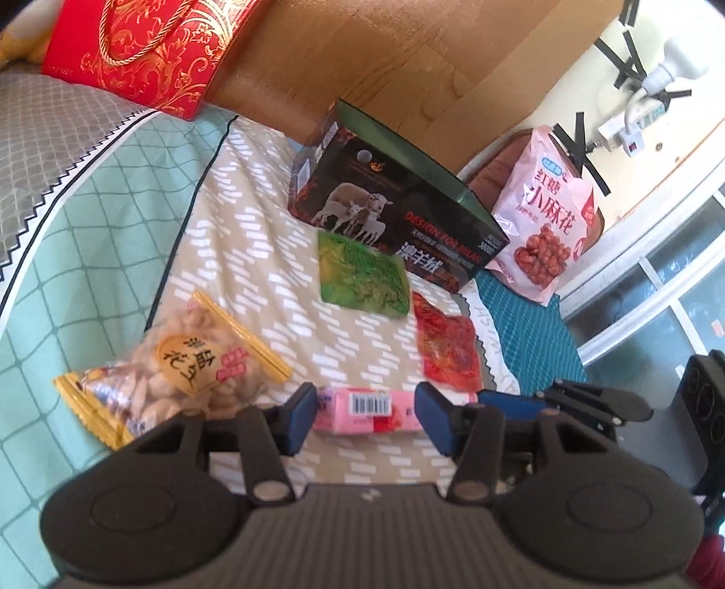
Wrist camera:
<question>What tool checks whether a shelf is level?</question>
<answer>A spirit level</answer>
<question>is the bedspread at (x=253, y=254) behind the spot at (x=456, y=129) depth-wise
Reply YES or NO.</question>
<answer>NO</answer>
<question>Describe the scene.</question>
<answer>Several colourful packets lie on a patterned cloth, with a dark open box and a shiny gift bag behind them. A black gripper is at the bottom of the view, and another robot arm reaches in from the right.</answer>
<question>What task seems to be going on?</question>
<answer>The robot seems to be picking up packaged snacks, perhaps to put them in the box.</answer>
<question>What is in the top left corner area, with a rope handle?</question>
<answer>It is a red gift bag with a gold pattern.</answer>
